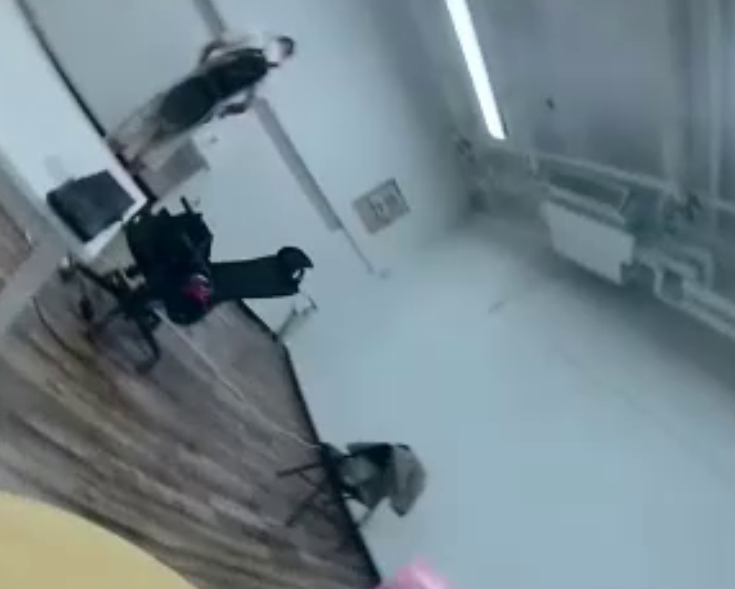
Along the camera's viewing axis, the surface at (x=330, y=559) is 231 cm out.
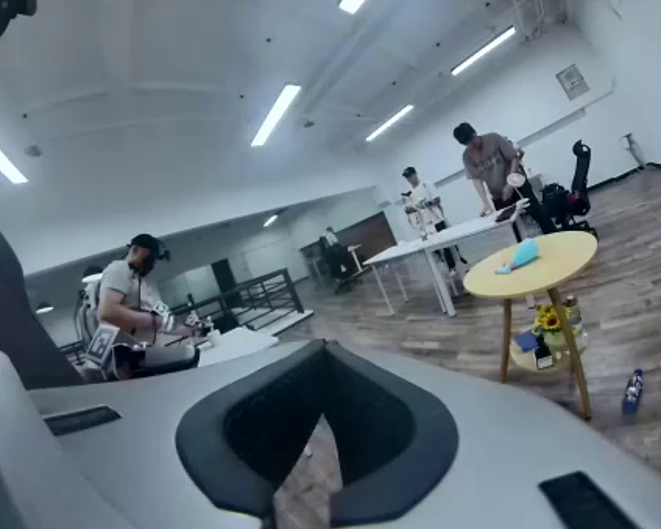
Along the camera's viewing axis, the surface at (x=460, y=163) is 504 cm out.
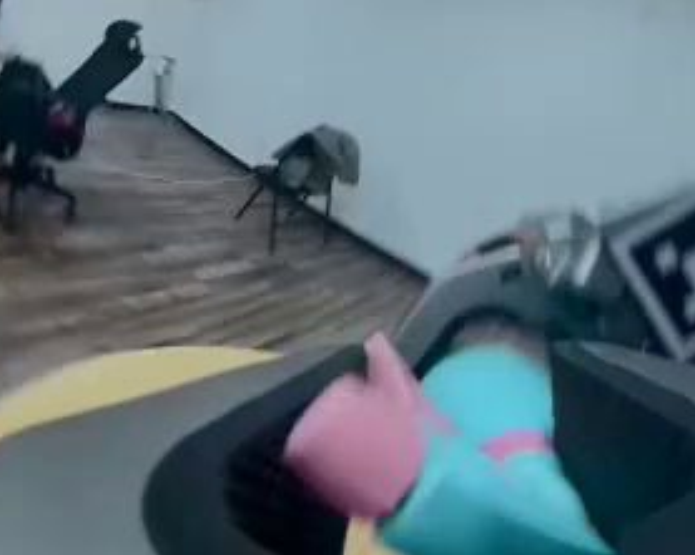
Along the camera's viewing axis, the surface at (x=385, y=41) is 268 cm out.
